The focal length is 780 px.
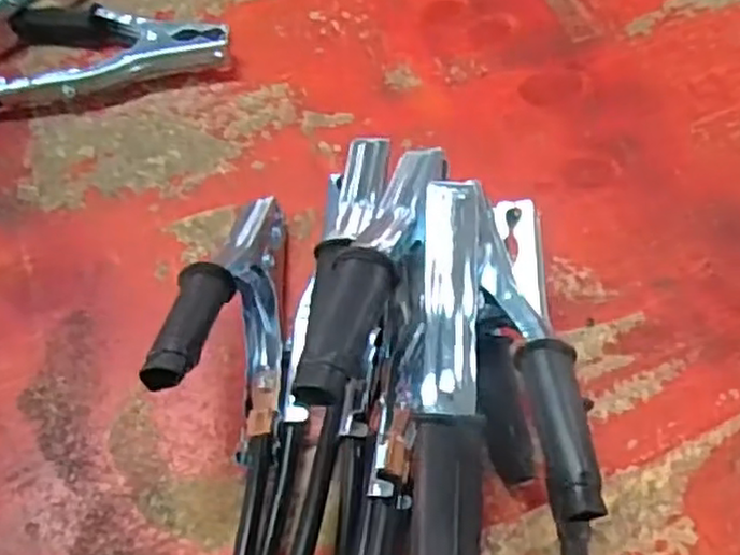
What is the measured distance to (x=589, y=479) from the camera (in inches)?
9.81

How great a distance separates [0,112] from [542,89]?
32.8 cm

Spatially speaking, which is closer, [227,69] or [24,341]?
[24,341]

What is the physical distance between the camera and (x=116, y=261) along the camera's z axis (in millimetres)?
403

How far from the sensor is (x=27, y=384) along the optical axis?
36.6 cm

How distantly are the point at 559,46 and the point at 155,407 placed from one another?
12.84 inches

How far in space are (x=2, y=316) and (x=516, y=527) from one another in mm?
268

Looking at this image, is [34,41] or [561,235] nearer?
[561,235]

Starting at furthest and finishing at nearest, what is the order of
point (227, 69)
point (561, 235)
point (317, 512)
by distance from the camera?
point (227, 69) > point (561, 235) > point (317, 512)

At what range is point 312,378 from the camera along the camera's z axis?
0.811 feet

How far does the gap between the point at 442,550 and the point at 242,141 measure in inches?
11.19

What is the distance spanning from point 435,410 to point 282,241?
0.17m

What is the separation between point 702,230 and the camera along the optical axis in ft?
1.34

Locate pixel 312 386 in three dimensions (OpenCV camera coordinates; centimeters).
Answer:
(-1.8, 3.5, 24.5)

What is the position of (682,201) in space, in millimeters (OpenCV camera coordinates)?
(165, -40, 418)

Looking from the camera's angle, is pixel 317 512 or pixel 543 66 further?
pixel 543 66

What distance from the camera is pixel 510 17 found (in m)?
0.51

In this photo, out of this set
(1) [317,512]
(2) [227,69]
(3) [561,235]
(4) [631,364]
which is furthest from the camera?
(2) [227,69]

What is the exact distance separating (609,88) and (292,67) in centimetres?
19.2

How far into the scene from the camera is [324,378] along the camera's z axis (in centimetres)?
24.7

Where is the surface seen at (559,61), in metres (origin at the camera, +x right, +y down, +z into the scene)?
(0.116, -0.133, 0.483)

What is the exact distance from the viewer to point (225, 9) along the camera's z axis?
0.51 m

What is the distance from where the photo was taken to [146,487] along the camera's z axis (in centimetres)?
33.6
